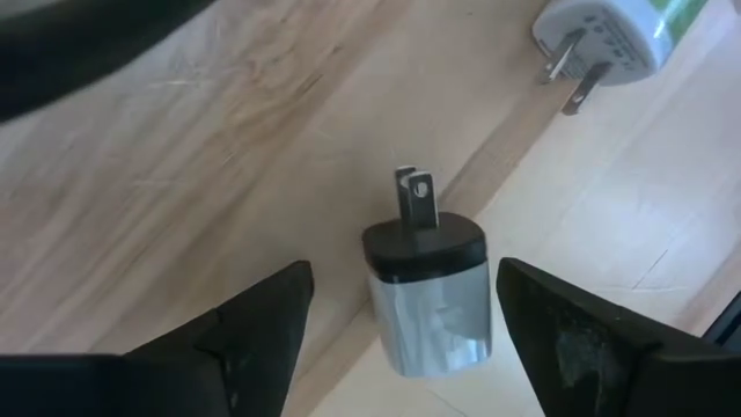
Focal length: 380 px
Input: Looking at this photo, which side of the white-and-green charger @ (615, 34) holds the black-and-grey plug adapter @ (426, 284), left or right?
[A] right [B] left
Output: [B]
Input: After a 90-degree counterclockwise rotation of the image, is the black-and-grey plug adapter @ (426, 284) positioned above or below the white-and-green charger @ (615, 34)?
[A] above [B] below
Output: [B]
